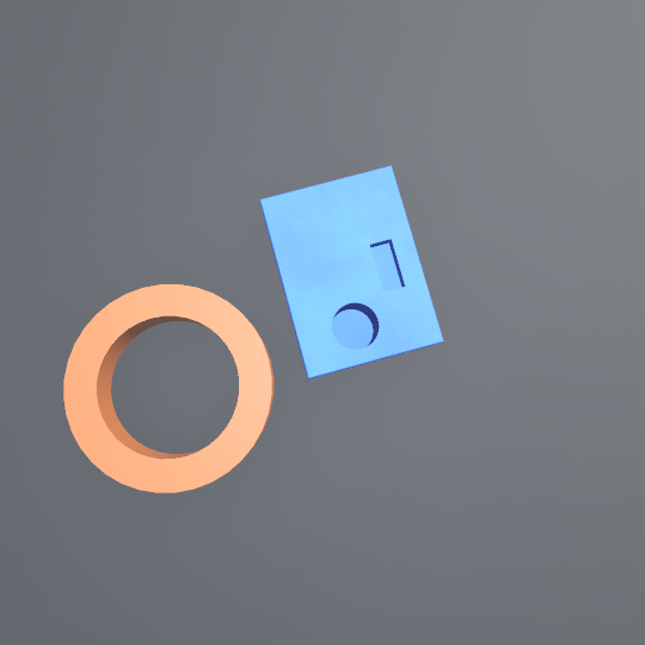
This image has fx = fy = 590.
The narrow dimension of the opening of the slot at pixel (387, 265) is 0.5 inches.
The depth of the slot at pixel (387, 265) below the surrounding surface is 0.3 inches.
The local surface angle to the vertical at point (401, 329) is 90 degrees.
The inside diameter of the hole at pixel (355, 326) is 1.0 inches.
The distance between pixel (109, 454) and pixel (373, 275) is 6.6 inches.
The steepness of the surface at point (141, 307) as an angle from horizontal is 0 degrees.
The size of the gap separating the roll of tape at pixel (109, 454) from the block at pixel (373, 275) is 0.7 inches.
